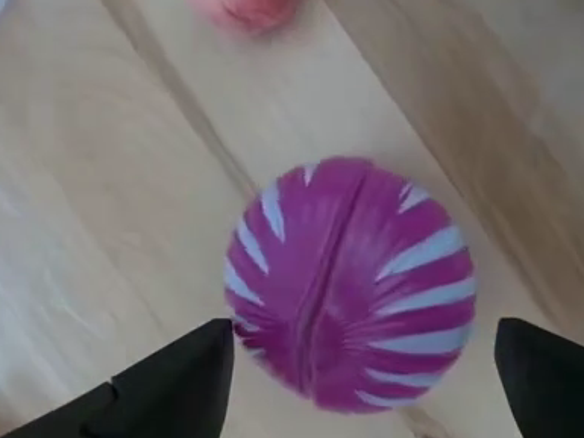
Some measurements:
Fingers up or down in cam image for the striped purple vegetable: Up.
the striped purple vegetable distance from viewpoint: 90 mm.
